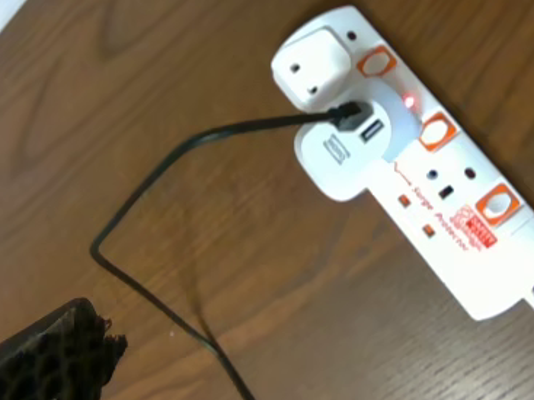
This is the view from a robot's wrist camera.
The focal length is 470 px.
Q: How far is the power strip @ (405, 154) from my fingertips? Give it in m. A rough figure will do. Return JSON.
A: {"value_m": 0.20}
